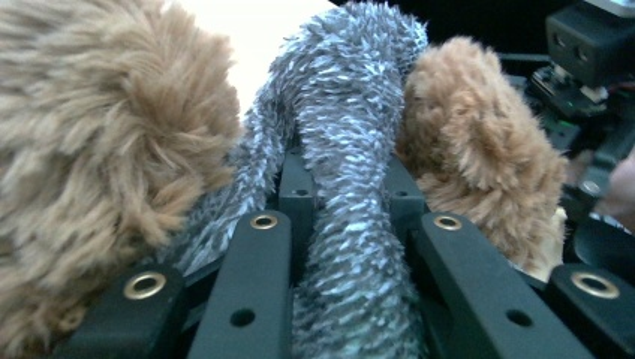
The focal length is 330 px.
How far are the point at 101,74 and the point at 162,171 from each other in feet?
0.099

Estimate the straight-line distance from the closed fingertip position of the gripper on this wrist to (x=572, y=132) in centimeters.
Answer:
16.0

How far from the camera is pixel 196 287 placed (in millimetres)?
73

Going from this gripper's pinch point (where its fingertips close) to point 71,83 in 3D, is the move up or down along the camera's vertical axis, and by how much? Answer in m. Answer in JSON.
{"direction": "up", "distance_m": 0.021}

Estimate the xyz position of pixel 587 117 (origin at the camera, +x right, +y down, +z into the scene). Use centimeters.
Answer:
(15.1, -3.5, 18.1)

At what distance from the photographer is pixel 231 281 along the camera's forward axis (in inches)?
2.39

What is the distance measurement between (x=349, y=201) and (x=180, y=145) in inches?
2.08

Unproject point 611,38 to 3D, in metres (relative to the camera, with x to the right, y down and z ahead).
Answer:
(0.148, -0.071, 0.163)

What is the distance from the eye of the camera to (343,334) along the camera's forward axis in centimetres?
7.3

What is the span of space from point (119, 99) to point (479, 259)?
0.326ft

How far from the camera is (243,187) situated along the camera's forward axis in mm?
102

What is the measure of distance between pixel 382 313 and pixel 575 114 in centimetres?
18.3

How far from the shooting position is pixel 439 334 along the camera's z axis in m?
0.064

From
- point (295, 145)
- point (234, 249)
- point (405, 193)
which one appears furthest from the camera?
point (295, 145)

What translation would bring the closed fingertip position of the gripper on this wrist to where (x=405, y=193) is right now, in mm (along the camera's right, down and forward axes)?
(20, 9, -17)

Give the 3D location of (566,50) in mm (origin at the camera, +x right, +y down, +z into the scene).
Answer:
(146, -76, 189)

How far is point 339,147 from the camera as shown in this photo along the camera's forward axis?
0.315 feet

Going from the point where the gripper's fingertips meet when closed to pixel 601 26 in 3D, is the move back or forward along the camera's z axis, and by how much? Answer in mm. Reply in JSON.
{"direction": "forward", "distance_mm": 61}

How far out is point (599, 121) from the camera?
0.181m

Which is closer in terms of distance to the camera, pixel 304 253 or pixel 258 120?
pixel 304 253

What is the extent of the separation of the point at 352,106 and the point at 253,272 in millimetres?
61

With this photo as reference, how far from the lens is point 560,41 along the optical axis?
0.194 m

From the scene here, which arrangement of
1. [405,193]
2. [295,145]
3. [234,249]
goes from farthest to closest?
[295,145] → [405,193] → [234,249]

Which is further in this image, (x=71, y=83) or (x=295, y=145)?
(x=295, y=145)

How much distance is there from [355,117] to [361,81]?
0.48 inches

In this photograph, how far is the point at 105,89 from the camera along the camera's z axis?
0.088 meters
